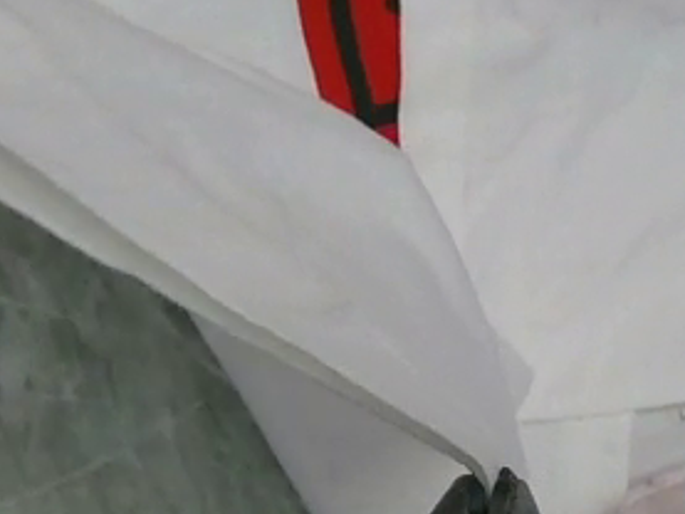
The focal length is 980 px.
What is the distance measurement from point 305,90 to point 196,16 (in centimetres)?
3.5

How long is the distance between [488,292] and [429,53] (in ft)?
0.249

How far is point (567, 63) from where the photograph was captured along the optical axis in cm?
32.5

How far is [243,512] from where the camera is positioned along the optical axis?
29.6 centimetres

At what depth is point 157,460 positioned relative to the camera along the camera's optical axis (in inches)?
11.25

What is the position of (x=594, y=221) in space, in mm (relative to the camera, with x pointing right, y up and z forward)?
(87, 13, 332)

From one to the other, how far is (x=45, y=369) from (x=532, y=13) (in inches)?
7.17

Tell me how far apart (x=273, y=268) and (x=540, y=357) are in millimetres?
140

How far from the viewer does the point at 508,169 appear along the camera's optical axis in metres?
0.318

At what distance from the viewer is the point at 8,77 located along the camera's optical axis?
225 millimetres

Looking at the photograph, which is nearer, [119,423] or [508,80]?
[119,423]

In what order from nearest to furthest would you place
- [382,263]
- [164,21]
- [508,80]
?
1. [382,263]
2. [164,21]
3. [508,80]

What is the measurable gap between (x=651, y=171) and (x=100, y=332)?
19.3cm

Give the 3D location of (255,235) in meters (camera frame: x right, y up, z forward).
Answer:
(-0.018, 0.004, 0.215)

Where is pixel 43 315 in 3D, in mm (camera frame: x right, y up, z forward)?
(-77, -16, 273)

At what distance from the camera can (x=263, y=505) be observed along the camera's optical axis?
29.7 cm

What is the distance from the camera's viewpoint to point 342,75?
0.299m

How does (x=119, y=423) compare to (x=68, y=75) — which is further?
(x=119, y=423)

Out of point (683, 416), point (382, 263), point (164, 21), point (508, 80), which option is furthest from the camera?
point (683, 416)

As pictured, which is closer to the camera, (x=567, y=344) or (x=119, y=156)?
(x=119, y=156)

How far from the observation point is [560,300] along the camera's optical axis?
325mm

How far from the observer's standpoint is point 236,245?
21.2 centimetres

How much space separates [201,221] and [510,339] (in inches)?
5.33
